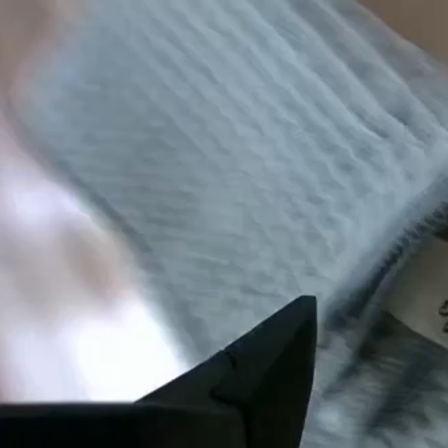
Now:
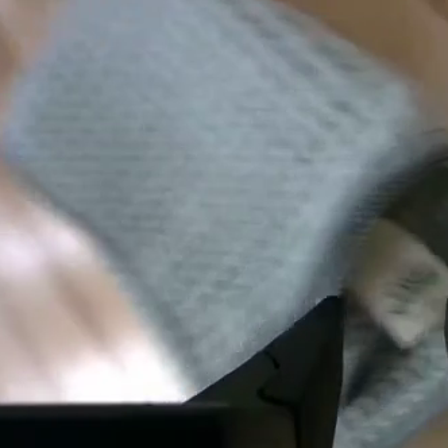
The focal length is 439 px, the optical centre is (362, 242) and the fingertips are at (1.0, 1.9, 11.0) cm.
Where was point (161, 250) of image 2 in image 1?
[184, 245]
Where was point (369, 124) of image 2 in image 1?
[430, 140]
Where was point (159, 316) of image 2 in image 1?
[178, 315]
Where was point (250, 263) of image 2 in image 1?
[281, 271]
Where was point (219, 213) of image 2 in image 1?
[251, 214]
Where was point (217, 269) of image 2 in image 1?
[245, 273]
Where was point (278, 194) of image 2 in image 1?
[318, 202]
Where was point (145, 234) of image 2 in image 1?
[167, 225]
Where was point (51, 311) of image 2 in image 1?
[61, 277]
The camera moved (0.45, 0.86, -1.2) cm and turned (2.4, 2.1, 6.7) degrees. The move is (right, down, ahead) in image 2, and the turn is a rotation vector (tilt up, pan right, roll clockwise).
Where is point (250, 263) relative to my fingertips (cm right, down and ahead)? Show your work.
Match in image 1: (281, 271)
Lens distortion: small
Corrected for the turn = (281, 271) rotated by (-2.4, -2.1, -6.7) degrees = (269, 300)
Parallax in y = 300 - 263 = 37 px
Pixels from centre = 300 - 242 = 58 px
Depth = (focal length * move down - pixels from centre * move ahead) / parallax = (439 * 0.86 - 58 * (-1.2)) / 37 = (377.54 - (-69.6)) / 37 = 447.14 / 37 = 12.1 cm
Right of the camera = (x - centre x) * depth / focal length = (250 - 362) * 12.1 / 439 = -3.1 cm
Down from the camera = (y - centre y) * depth / focal length = (263 - 242) * 12.1 / 439 = 0.6 cm
Offset = (right, down, depth) - fingertips = (-3.1, 0.6, 12.1) - (1.0, 1.9, 11.0) = (-4.1, -1.3, 1.1) cm
Between the fingers? no
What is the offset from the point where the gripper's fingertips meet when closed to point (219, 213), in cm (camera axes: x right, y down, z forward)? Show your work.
Match in image 1: (251, 214)
Lens distortion: small
Corrected for the turn = (251, 214) rotated by (-2.4, -2.1, -6.7) degrees = (232, 246)
Parallax in y = 246 - 213 = 33 px
Pixels from centre = 246 - 242 = 4 px
Depth = (focal length * move down - pixels from centre * move ahead) / parallax = (439 * 0.86 - 4 * (-1.2)) / 33 = (377.54 - (-4.8)) / 33 = 382.34 / 33 = 11.6 cm
Right of the camera = (x - centre x) * depth / focal length = (219 - 362) * 11.6 / 439 = -3.8 cm
Down from the camera = (y - centre y) * depth / focal length = (213 - 242) * 11.6 / 439 = -0.8 cm
Offset = (right, down, depth) - fingertips = (-3.8, -0.8, 11.6) - (1.0, 1.9, 11.0) = (-4.8, -2.7, 0.6) cm
Between the fingers? no
